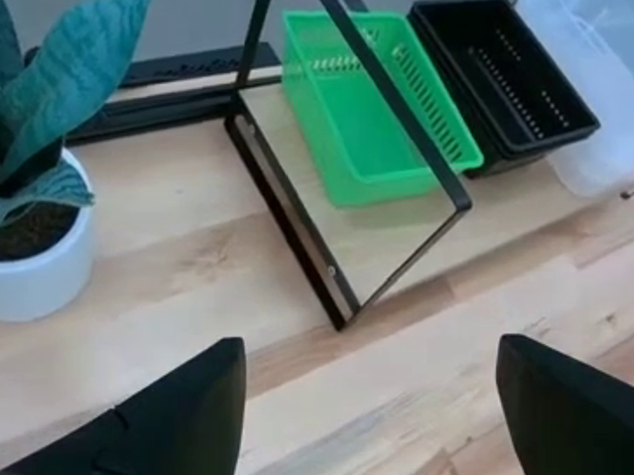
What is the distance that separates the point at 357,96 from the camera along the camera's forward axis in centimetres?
43.2

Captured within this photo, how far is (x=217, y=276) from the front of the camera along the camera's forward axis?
41.7 centimetres

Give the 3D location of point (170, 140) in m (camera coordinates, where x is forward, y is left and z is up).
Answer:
(0.461, 0.118, 0.078)

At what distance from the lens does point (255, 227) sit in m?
0.448

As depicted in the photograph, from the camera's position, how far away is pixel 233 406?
0.092 m

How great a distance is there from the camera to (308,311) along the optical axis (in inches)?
16.87

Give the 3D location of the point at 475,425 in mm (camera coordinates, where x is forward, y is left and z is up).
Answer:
(429, -123, -145)

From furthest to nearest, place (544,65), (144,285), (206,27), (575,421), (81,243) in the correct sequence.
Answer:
(206,27) → (544,65) → (144,285) → (81,243) → (575,421)

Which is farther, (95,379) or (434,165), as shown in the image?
(95,379)

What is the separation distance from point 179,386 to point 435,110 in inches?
15.26

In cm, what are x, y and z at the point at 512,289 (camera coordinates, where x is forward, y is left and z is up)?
(51.0, -17.7, -4.7)

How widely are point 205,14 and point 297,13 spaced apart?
58.05 inches

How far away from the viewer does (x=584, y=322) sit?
0.521 metres

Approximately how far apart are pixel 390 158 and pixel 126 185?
19.8cm

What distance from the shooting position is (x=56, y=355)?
1.164ft

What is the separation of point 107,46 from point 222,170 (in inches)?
8.56

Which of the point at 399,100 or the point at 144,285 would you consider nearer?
the point at 399,100

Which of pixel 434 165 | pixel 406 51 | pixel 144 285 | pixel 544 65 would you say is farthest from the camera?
pixel 544 65

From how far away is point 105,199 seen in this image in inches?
16.44

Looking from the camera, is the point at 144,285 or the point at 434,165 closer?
the point at 434,165

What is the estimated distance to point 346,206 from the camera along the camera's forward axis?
1.390 feet

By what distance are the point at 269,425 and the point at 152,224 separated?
0.169 meters

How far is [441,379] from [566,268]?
199 mm
